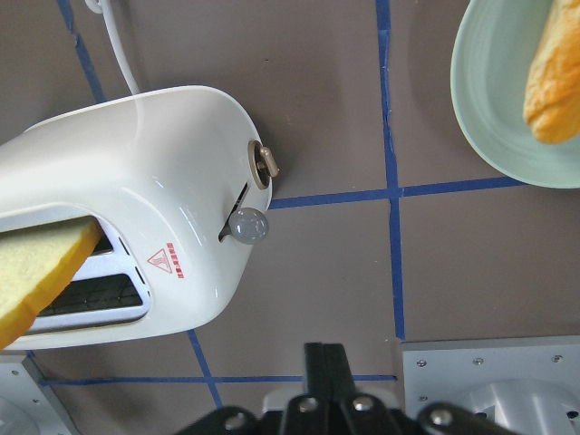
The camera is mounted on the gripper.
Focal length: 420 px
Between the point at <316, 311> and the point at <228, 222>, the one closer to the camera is the point at <228, 222>.
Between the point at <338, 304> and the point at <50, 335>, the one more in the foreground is the point at <50, 335>.
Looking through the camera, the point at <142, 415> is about 0.604 m away.
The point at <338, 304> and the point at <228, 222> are 0.238 m apart.
